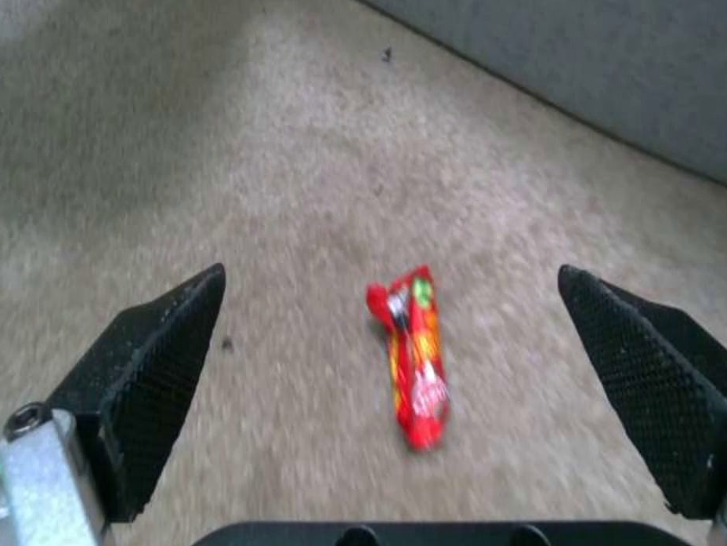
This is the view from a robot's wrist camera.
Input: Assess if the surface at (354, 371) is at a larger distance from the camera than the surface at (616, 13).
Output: no
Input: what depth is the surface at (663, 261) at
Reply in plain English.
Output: It's roughly 0.271 m from the lens.
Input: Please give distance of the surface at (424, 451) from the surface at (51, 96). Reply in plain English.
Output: That's roughly 0.298 m.
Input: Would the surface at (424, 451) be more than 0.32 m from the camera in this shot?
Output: no
